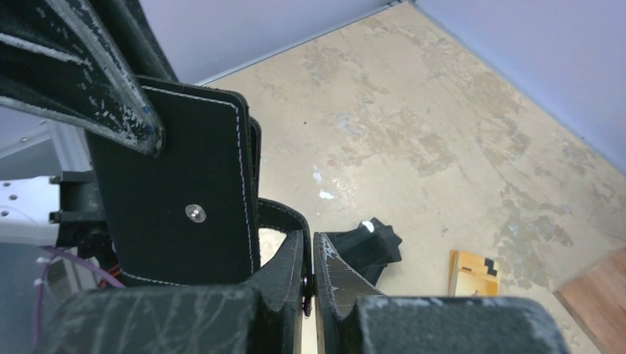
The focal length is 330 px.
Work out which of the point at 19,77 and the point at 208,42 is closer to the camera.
The point at 19,77 sits closer.
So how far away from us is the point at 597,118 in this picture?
Roughly 57.9 centimetres.
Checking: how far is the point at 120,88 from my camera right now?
That's 11.2 centimetres.
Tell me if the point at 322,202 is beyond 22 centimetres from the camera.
Yep.
